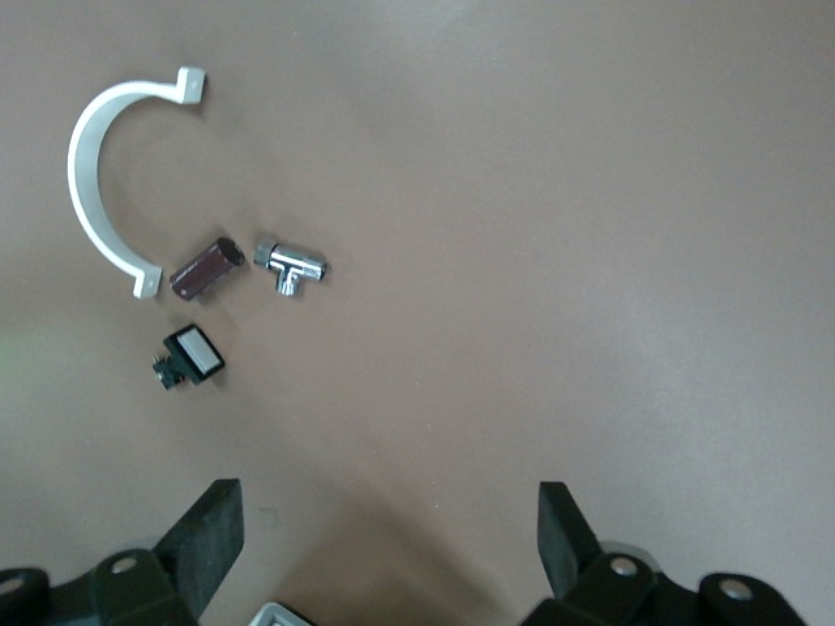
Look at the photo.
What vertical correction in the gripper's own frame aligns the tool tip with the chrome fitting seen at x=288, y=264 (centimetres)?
Up by 8.5 centimetres.
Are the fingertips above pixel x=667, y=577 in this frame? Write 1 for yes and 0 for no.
1.
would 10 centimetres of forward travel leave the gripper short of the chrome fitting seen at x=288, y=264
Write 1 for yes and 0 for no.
1
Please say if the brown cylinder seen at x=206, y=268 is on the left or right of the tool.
Left.
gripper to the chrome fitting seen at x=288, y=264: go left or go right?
Left.
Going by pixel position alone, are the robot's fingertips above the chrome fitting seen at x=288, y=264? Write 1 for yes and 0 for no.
0.
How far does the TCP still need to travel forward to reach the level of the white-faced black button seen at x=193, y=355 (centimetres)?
28.6 centimetres.
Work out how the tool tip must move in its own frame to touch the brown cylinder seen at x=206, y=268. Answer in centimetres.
Left by 17.2 centimetres; up by 8.2 centimetres; forward by 27.1 centimetres.
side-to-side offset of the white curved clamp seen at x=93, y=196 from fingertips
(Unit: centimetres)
Left by 28.1 centimetres.
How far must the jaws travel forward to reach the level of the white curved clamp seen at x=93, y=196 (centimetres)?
29.3 centimetres.
